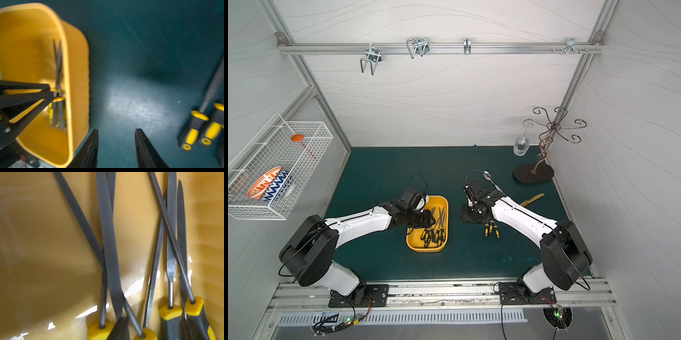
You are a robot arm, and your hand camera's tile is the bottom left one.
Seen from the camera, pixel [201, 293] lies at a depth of 13 cm.
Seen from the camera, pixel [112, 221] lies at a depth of 11 cm.
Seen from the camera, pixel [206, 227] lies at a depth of 11 cm.
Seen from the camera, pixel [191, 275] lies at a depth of 13 cm.
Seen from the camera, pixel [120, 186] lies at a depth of 11 cm.
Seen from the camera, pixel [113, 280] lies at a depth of 12 cm.
